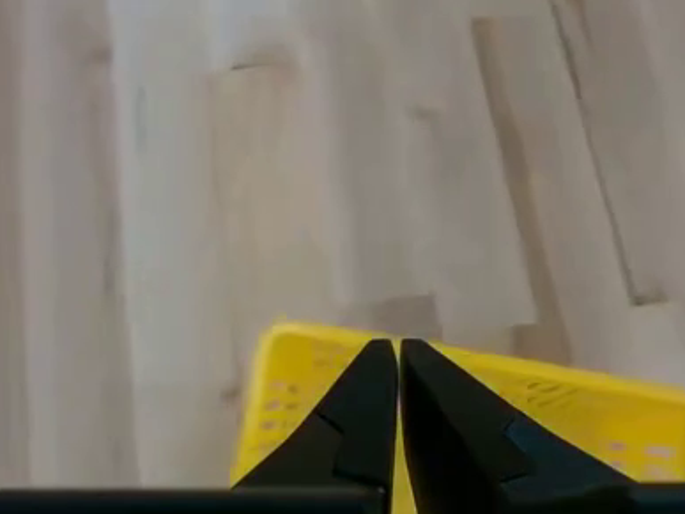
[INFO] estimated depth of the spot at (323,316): 9.9 inches.
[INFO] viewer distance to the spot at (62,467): 9.3 inches.
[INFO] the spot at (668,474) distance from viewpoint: 7.5 inches.
